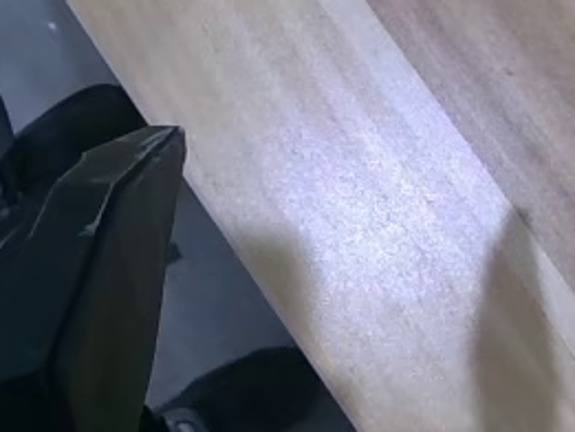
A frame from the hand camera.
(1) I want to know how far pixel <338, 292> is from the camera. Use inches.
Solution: Looks like 7.3 inches.
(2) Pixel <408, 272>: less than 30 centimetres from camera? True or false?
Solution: true
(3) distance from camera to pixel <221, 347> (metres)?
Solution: Depth: 0.741 metres.
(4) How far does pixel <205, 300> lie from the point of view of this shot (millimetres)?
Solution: Estimated at 744 millimetres.
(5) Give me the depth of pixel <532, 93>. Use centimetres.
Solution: I'd estimate 18.8 centimetres.
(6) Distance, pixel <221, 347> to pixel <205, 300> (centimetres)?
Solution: Roughly 4.0 centimetres in a straight line.
